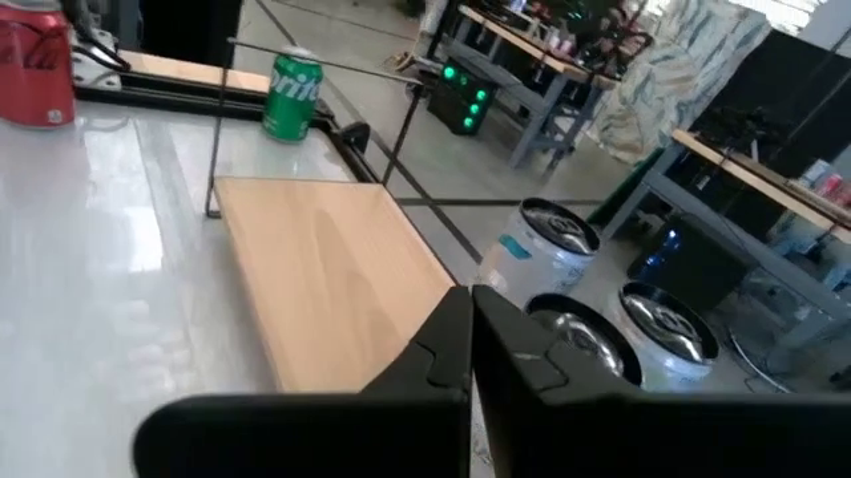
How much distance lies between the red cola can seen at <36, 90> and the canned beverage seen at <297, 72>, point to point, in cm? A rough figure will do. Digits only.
27
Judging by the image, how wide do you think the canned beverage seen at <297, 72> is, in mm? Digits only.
61
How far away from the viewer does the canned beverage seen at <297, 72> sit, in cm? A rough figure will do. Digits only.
57
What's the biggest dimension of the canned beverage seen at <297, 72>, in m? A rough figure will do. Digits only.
0.13
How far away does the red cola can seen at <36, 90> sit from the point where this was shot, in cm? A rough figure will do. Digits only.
43
